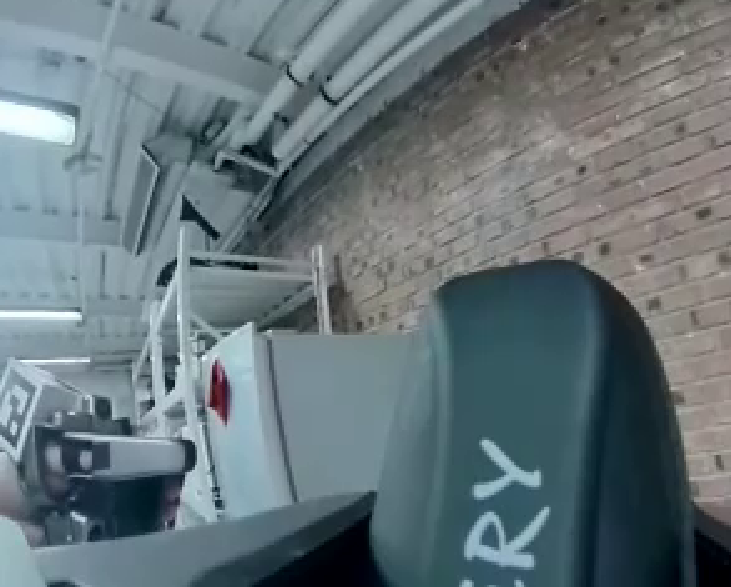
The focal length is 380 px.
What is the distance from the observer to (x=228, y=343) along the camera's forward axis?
1.128 metres

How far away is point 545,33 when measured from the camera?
1.058 meters

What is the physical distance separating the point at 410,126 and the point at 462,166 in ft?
1.339

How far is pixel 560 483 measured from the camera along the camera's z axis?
0.175 feet

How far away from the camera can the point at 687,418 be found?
62.0 cm

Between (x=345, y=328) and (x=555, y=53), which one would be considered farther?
(x=345, y=328)

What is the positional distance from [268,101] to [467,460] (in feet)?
6.096

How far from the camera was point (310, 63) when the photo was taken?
1.448 meters

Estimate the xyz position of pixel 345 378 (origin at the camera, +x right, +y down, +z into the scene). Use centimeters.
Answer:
(-6.4, 24.4, 113.6)

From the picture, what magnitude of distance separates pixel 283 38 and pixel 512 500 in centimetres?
217.2

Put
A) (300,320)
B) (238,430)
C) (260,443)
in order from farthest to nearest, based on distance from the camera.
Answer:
(300,320) > (238,430) > (260,443)

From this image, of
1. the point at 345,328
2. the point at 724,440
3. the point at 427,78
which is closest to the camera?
the point at 724,440

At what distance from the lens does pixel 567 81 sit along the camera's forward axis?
0.971 metres

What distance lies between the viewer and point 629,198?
0.786 metres

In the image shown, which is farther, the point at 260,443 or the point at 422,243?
the point at 422,243

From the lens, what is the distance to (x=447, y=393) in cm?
8.1

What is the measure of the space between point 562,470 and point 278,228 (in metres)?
2.626

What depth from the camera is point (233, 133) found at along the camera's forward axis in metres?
2.000

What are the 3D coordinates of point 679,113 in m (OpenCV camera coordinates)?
(0.744, -0.495, 0.680)

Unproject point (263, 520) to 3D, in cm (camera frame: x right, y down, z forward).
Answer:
(-2.8, 5.2, 8.7)

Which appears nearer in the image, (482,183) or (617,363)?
(617,363)

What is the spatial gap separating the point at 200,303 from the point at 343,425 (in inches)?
46.78

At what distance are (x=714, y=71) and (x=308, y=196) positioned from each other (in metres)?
2.029
